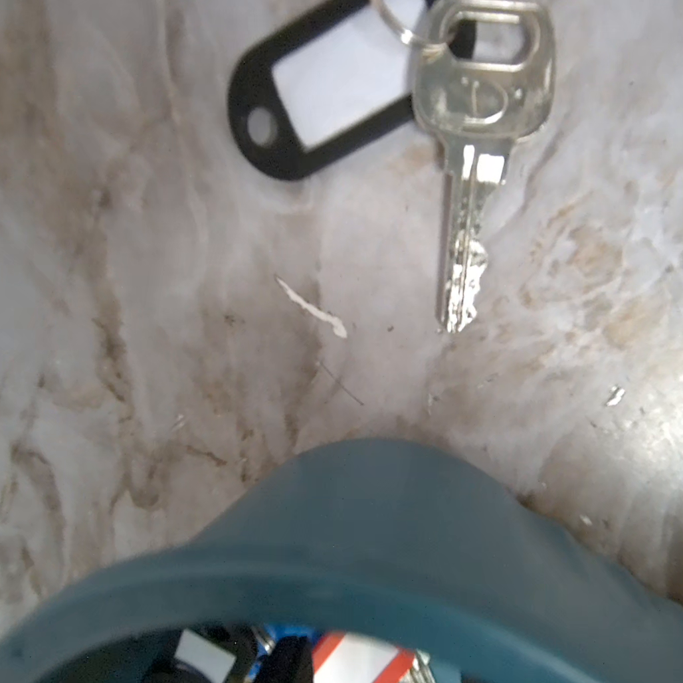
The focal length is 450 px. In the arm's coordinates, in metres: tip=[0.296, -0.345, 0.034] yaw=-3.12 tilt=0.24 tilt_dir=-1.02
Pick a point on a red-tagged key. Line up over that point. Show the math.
Red-tagged key: pixel (355, 678)
Going straight down, the gripper lands at: (400, 587)
Offset right in the image: about -0.010 m
Offset up in the image: about -0.020 m
Image right, in the arm's axes = (cos(yaw), sin(yaw)) = (cos(-3.12), sin(-3.12)) = (-1.000, -0.022)
Image up, in the arm's axes = (-sin(yaw), cos(yaw)) = (0.022, -1.000)
Move = offset right * image right + offset up * image up = -0.010 * (-1.000, -0.022) + (-0.020) * (0.022, -1.000) = (0.010, 0.020) m
Goal = tip + move = (0.296, -0.345) + (0.010, 0.020) = (0.306, -0.325) m
Length of the move = sqrt(0.010^2 + 0.020^2) = 0.022 m
Already lined up (within 0.02 m)? 0.022 >= 0.02, so no
